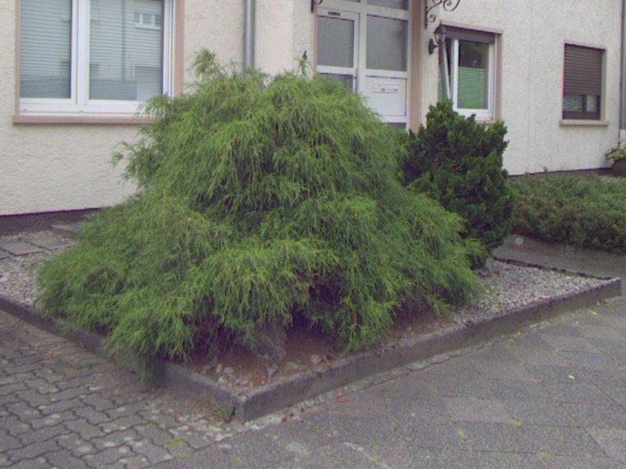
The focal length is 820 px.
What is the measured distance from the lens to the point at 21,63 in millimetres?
7074

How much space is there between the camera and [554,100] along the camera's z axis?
1460 centimetres

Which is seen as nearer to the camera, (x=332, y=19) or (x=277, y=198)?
(x=277, y=198)

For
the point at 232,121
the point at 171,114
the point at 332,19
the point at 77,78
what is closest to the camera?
the point at 232,121

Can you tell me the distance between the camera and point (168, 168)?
15.6 feet

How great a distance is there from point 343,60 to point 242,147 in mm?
5256

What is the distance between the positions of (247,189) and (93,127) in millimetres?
3689

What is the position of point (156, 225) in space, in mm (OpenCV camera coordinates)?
(-855, -46, 4411)

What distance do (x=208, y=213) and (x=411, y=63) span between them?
6.46 m

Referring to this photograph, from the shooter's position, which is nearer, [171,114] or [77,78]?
[171,114]

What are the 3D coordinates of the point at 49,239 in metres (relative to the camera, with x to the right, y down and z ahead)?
(-2.30, 0.05, 7.00)

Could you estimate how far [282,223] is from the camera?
14.5ft

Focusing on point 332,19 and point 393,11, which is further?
point 332,19

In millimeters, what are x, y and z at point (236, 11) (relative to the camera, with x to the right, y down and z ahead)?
(-854, -2378, 8849)

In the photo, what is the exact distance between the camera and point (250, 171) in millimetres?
4517

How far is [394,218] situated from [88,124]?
3779 mm

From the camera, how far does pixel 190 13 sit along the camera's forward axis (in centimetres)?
838

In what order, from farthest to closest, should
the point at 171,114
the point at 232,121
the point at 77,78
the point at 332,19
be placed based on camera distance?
the point at 332,19
the point at 77,78
the point at 171,114
the point at 232,121

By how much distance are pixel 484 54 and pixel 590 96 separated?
2.98 meters

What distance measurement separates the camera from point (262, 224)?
445 centimetres

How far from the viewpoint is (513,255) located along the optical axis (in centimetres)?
815

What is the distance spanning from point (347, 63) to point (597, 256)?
334cm

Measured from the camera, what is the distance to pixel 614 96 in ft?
53.7
